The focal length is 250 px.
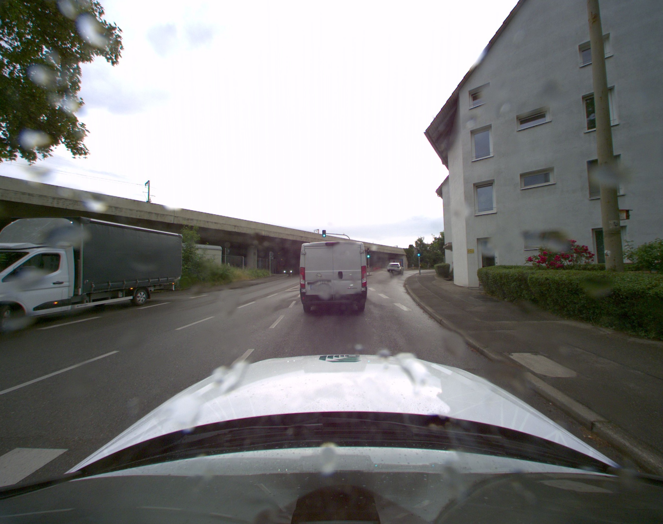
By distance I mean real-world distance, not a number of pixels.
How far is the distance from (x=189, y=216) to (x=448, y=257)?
93.7ft

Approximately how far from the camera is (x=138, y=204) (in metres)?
24.2

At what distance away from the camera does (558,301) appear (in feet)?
19.4

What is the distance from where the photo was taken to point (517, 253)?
11.2m

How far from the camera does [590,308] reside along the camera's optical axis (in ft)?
16.8

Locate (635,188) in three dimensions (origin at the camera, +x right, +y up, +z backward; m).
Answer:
(11.06, 2.61, -9.17)

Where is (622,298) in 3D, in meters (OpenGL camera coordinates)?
(5.00, -0.66, -4.33)

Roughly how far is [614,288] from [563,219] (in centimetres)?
768

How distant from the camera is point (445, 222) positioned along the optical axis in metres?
26.4

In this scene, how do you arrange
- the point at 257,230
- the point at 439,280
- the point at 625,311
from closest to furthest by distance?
the point at 625,311, the point at 439,280, the point at 257,230

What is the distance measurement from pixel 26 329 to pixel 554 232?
1828 cm

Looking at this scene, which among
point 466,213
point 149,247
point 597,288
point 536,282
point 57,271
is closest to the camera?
point 597,288

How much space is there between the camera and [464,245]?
1272 cm

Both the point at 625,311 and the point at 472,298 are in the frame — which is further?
the point at 472,298

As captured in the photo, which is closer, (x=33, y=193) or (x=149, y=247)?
(x=149, y=247)

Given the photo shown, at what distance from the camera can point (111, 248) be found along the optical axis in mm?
9029

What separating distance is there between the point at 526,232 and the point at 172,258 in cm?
1661

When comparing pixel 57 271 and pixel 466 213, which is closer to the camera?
pixel 57 271

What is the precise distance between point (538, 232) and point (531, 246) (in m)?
0.64

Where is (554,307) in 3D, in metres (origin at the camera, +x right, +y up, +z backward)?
(5.37, -1.14, -6.10)

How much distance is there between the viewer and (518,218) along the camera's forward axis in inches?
442

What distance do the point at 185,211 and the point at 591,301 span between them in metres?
31.9

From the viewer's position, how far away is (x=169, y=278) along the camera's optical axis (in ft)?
39.6
